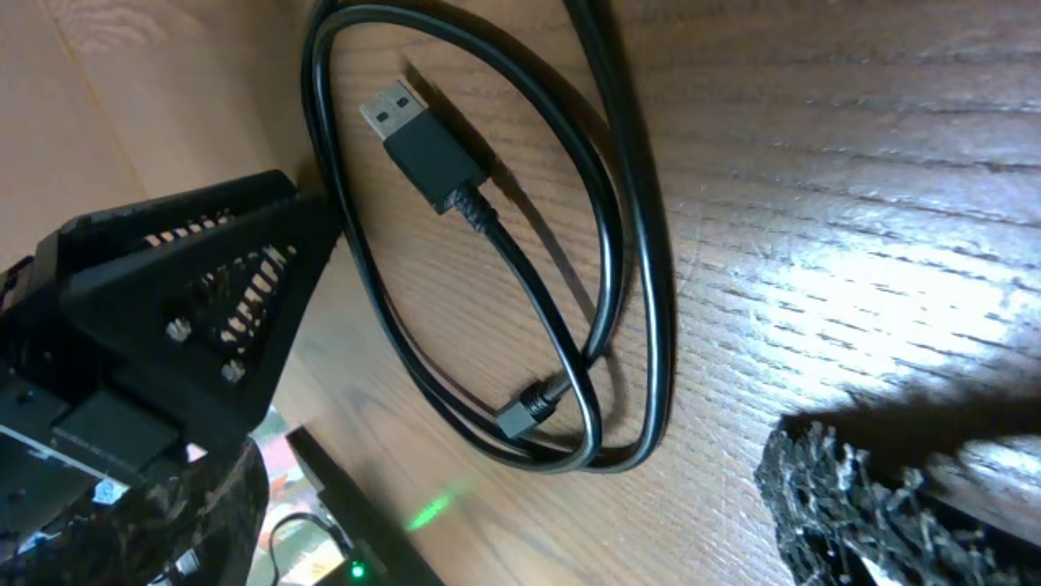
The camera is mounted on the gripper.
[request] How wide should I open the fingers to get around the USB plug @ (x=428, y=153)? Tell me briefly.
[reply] Measured across, the USB plug @ (x=428, y=153) comes to 1.3 cm.
